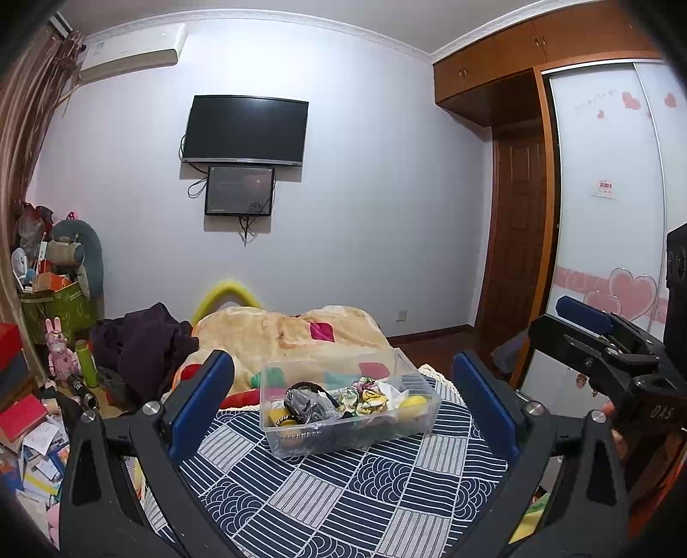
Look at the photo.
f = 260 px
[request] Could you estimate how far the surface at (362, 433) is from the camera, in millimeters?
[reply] 318 millimeters
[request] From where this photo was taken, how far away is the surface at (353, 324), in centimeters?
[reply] 98.2 centimeters
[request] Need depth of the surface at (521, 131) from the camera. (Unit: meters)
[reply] 1.627 meters
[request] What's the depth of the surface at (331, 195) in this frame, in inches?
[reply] 64.4 inches
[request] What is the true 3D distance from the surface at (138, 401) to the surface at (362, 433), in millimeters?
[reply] 661 millimeters
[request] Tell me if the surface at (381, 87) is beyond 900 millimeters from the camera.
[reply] yes
